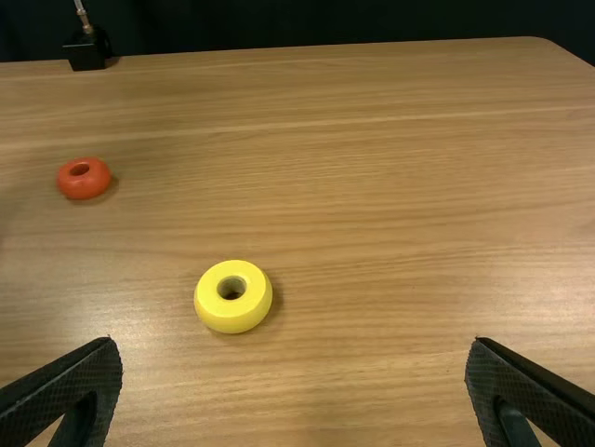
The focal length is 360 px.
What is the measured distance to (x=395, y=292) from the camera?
9.63 inches

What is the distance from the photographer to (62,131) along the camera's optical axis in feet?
1.308

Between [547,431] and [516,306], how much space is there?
0.650ft

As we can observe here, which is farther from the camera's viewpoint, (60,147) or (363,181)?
(60,147)

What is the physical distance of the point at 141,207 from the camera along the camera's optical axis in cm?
30.9

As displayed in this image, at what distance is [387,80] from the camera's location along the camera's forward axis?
1.553 ft

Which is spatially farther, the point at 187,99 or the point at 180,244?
the point at 187,99

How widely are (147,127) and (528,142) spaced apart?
1.337ft

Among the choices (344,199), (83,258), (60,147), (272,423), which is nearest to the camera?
(272,423)

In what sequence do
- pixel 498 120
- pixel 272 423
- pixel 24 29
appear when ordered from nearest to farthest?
pixel 272 423, pixel 498 120, pixel 24 29

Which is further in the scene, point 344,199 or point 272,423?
point 344,199

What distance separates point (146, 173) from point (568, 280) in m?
0.355

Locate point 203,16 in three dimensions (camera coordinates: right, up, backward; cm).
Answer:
(-14.7, 34.8, -59.5)

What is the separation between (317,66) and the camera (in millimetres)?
508

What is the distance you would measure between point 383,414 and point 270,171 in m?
0.223

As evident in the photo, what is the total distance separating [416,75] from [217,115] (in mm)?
273

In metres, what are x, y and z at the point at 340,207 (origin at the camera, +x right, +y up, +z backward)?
(0.041, 0.015, -0.305)

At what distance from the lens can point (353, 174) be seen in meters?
0.336

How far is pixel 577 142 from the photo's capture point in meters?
0.368

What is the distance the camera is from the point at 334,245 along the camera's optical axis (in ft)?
0.903

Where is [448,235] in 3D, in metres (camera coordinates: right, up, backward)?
(0.122, -0.008, -0.280)

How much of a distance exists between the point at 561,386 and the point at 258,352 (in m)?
0.173

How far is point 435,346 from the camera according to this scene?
0.712 ft
